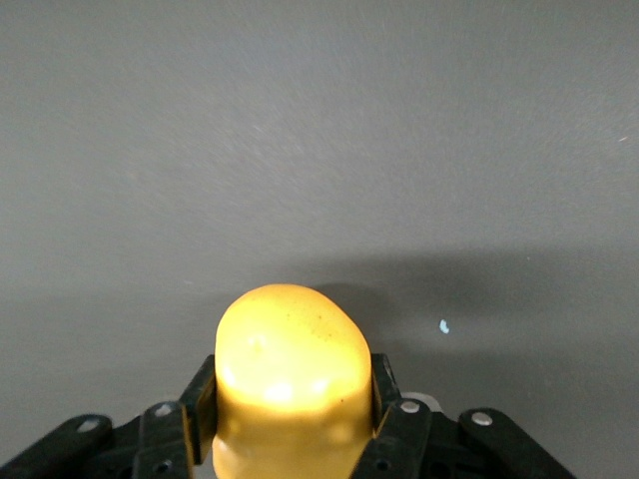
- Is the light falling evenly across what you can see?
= No, there are bright highlights in some places and soft shadows in others.
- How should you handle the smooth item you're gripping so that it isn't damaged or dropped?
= Keep a gentle but steady grip, and move it slowly so it doesn't slip or bruise.
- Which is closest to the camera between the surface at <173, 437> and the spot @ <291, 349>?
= surface at <173, 437>
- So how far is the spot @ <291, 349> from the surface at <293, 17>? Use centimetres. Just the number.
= 15.5
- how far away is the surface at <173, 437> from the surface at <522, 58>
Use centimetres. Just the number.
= 20.6
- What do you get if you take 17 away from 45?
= Taking 17 away from 45 leaves 28.
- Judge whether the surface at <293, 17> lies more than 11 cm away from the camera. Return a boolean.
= True
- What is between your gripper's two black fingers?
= A rounded yellow object
